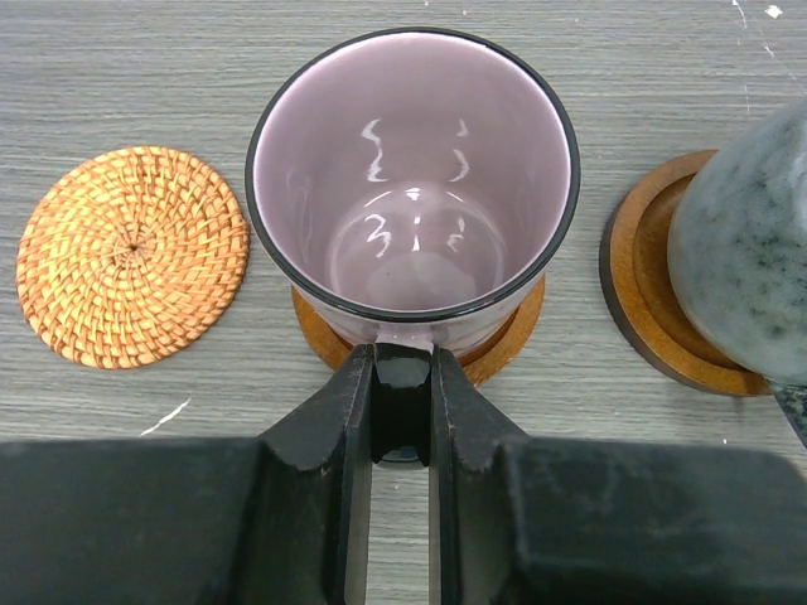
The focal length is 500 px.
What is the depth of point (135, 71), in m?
0.254
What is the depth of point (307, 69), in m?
0.137
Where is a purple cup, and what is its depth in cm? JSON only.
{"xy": [412, 160], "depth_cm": 17.7}
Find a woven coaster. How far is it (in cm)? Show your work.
Location: (135, 242)
Edges: (45, 342), (214, 173)
Apparent span = sqrt((214 - 45)^2 + (342 - 173)^2) = 239 px
Real span: about 10.6 cm
Distance = focal length * real span / apparent span = 500 * 10.6 / 239 = 22.2 cm
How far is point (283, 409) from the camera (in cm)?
21.0
